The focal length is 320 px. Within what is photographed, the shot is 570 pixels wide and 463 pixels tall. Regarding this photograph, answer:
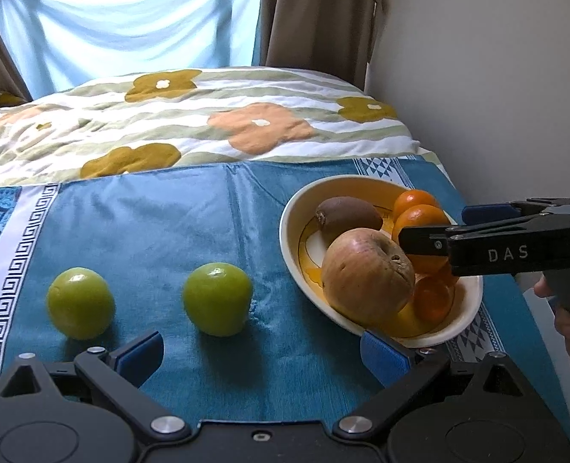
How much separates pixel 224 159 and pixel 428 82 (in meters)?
0.837

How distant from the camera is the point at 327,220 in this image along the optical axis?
29.2cm

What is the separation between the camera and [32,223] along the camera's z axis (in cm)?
28.7

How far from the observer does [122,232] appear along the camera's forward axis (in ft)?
0.965

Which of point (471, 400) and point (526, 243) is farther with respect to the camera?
point (526, 243)

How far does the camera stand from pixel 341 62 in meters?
1.397

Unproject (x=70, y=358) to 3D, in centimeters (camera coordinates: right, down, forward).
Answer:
(-16.9, 9.7, 19.5)

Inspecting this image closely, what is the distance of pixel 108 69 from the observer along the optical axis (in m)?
1.250

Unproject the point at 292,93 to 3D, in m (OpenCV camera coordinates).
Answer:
(0.031, -0.480, 1.037)

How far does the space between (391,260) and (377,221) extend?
89mm

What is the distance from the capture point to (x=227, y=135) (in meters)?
0.806

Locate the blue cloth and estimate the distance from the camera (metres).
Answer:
[165,222], 0.312 metres

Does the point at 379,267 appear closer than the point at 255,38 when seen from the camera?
Yes

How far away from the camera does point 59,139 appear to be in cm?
76.5

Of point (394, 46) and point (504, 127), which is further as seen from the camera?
point (394, 46)

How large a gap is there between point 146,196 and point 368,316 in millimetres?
267

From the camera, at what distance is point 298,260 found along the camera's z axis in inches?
10.99

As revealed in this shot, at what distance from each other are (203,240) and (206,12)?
1444 millimetres
